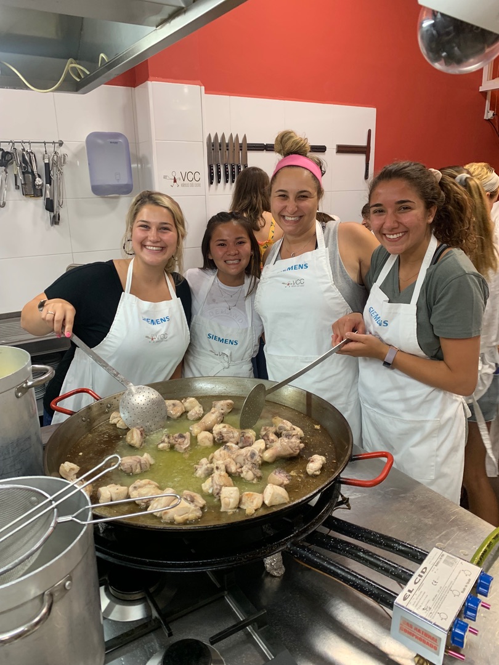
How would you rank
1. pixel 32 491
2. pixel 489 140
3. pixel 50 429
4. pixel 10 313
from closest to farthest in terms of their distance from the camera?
1. pixel 32 491
2. pixel 50 429
3. pixel 10 313
4. pixel 489 140

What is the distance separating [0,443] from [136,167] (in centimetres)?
304

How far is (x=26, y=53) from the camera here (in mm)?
1368

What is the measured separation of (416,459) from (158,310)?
3.72ft

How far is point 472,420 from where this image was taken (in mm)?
2434

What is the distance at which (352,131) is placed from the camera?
14.7 feet

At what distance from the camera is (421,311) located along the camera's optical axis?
1573mm

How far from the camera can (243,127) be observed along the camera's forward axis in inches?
153

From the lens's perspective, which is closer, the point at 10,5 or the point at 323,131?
the point at 10,5

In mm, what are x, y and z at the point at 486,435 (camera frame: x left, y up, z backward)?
(-978, -422, -1945)

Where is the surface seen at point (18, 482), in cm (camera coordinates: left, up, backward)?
(38, -25, -78)

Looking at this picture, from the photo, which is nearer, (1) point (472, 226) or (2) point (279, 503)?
(2) point (279, 503)

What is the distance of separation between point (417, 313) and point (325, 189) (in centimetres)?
307

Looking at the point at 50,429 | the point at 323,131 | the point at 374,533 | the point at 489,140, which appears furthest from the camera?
the point at 489,140

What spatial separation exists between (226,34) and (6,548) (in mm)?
4019

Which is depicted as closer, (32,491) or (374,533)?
(32,491)

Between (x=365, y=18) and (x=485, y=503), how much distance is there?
14.0 feet

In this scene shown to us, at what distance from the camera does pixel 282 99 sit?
403 centimetres

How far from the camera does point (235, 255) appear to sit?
2.16 metres

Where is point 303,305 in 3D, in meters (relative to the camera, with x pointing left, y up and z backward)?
(-0.22, 0.11, -1.94)

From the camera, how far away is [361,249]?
6.30 feet

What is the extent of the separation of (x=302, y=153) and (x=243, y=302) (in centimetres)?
71

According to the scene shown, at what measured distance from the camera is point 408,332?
159 cm
